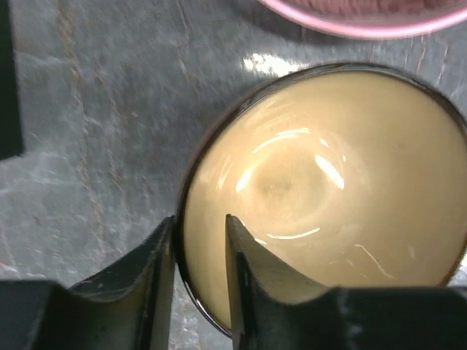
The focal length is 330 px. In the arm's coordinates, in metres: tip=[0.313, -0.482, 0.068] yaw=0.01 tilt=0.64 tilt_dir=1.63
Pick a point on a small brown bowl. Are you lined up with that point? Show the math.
Small brown bowl: pixel (326, 189)
Going straight down, the gripper lands at: (200, 223)
Gap right in the picture ≈ 0.067 m
Gap up in the picture ≈ 0.006 m
Picture right, in the arm's axes = (cos(yaw), sin(yaw)) = (cos(0.01), sin(0.01)) = (1.000, 0.010)
Picture up, in the arm's axes = (-sin(yaw), cos(yaw)) = (-0.010, 1.000)
Move = gap right · picture right + gap up · picture up = 0.067 · (1.000, 0.010) + 0.006 · (-0.010, 1.000) = (0.067, 0.007) m
Goal = tip + move = (0.313, -0.482) + (0.067, 0.007) = (0.380, -0.475) m
Length of the move = √(0.067² + 0.007²) = 0.067 m
Lined up (within 0.02 m)? 0.067 ≥ 0.02, so no
